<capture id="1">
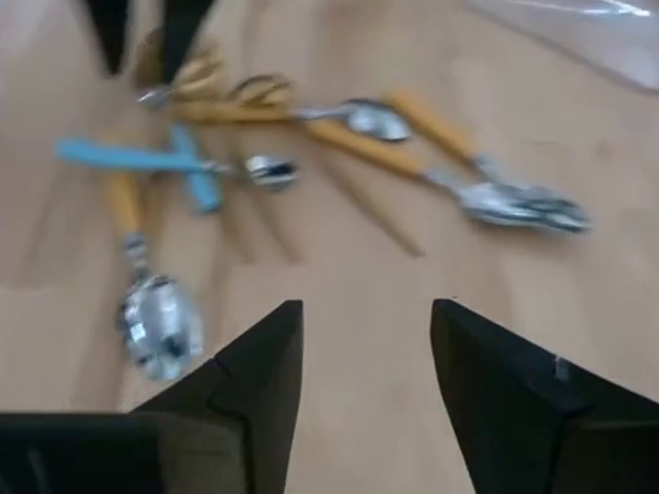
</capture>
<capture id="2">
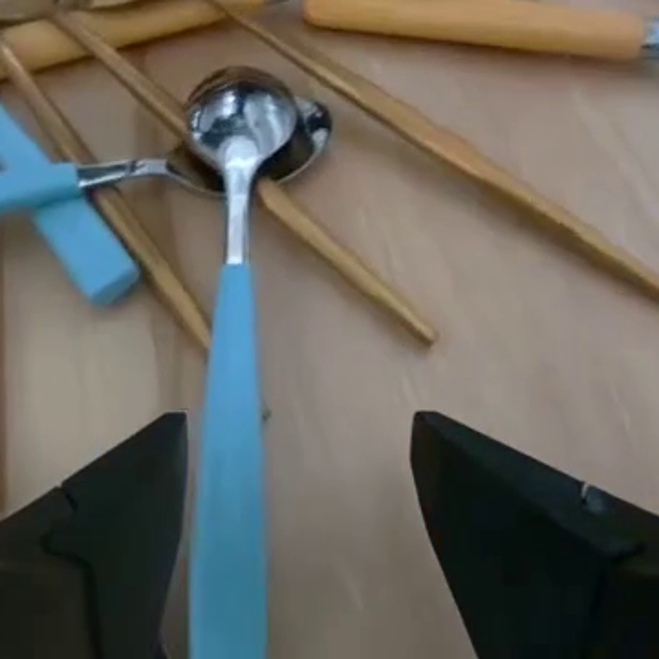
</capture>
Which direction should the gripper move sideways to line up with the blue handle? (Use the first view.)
Left
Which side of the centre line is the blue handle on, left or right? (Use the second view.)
Left
